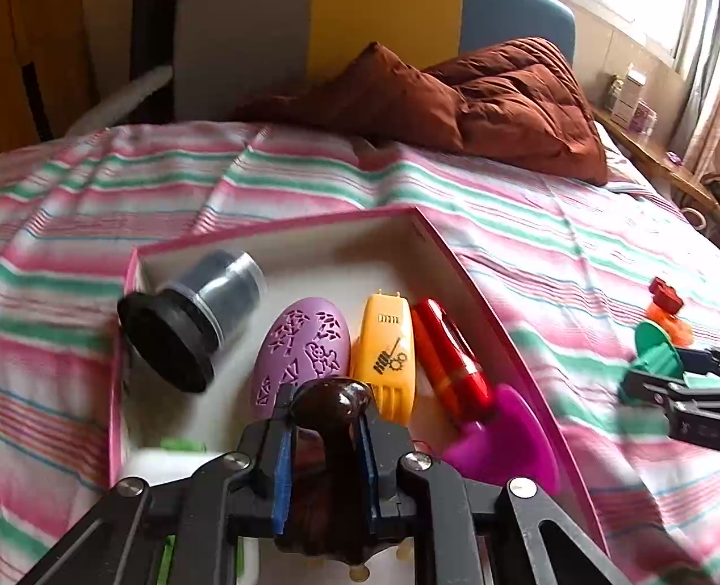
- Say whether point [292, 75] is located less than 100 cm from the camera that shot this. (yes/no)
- Yes
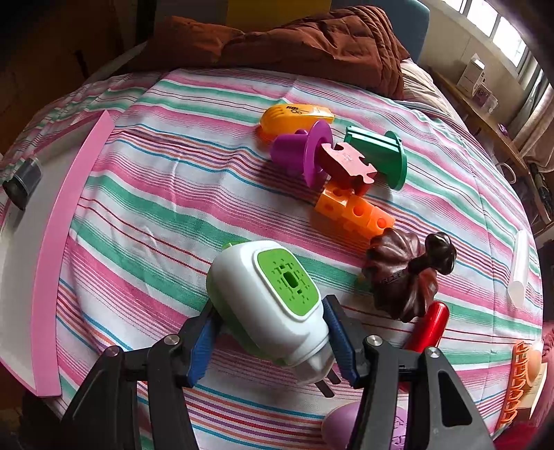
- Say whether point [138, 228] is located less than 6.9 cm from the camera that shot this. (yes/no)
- No
